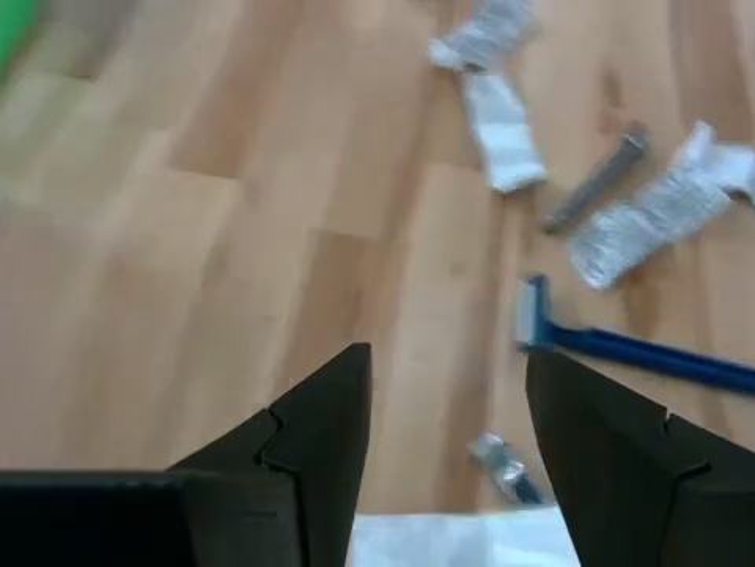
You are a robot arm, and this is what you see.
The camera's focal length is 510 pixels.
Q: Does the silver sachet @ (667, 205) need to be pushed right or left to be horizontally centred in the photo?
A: left
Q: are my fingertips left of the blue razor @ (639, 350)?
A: yes
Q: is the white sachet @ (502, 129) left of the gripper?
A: no
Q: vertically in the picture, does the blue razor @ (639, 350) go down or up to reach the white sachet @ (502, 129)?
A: up
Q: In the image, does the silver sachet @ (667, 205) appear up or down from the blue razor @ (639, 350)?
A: up
